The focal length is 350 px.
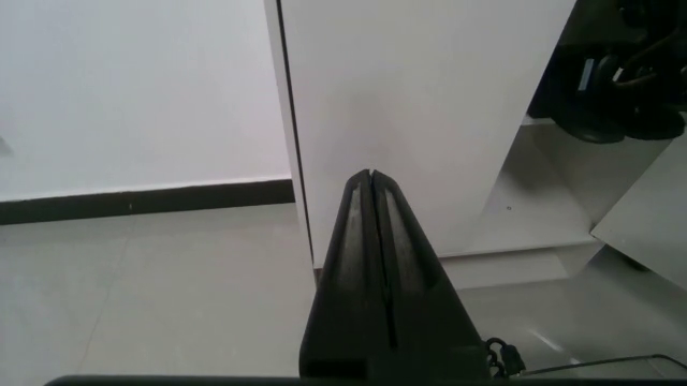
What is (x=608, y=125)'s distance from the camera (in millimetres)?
362

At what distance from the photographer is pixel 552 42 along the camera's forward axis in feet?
0.98

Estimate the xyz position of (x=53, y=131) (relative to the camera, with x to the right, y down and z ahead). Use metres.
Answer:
(-0.506, -0.117, 0.604)

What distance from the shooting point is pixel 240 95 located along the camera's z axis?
593mm

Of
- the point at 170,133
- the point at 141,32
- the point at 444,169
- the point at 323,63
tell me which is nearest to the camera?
the point at 323,63

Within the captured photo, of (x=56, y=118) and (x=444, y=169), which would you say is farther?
(x=56, y=118)

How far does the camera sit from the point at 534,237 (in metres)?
0.57

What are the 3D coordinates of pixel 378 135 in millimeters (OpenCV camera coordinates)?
(40, -64, 358)

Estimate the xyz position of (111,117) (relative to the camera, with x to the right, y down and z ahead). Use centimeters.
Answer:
(-39.8, -14.0, 59.8)

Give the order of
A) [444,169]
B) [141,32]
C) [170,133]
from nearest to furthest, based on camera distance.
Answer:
1. [444,169]
2. [141,32]
3. [170,133]

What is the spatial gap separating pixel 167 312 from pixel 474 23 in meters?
0.66

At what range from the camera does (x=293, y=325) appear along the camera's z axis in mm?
620

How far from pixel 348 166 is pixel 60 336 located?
0.61 meters

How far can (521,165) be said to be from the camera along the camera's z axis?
0.66 meters

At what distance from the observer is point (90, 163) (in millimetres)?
658

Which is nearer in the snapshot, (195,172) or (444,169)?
(444,169)

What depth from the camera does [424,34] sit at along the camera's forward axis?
11.26 inches

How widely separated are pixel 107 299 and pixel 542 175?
85.2 centimetres

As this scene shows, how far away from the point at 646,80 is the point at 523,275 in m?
0.47

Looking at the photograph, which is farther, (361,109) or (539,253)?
(539,253)

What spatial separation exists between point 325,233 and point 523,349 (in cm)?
43.9

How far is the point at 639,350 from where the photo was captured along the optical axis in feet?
2.01

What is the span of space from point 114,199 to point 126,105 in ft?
0.76
